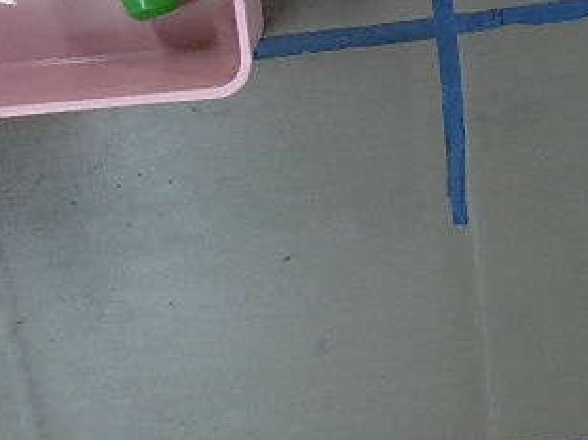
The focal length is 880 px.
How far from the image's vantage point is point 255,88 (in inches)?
17.33

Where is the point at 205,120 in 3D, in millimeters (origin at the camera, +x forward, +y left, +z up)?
(448, 44, 50)

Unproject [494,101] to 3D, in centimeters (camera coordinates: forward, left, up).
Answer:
(42.8, -10.0, 5.9)

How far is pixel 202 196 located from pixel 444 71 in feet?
0.458

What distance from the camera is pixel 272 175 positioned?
1.484ft

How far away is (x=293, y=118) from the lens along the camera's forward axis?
1.451ft

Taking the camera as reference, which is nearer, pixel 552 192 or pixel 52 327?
pixel 552 192

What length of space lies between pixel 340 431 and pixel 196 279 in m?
0.117

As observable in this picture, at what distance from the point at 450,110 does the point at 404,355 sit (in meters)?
0.136

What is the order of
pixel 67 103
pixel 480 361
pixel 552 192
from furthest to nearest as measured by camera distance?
pixel 480 361 → pixel 552 192 → pixel 67 103

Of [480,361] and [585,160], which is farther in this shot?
[480,361]

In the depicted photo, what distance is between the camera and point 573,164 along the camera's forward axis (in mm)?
433

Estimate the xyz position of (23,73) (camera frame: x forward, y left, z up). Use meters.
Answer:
(0.437, 0.128, 0.071)

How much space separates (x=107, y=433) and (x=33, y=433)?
41mm

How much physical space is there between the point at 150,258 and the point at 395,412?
15.6cm

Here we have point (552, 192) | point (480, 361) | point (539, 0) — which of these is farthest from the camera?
point (480, 361)

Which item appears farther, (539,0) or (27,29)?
(27,29)

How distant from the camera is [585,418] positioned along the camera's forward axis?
0.475m

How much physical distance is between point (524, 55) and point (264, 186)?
0.147 m

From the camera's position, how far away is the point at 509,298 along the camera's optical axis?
0.458 meters

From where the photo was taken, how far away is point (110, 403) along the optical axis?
1.643ft

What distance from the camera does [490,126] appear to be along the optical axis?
0.432m

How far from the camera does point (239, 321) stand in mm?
479
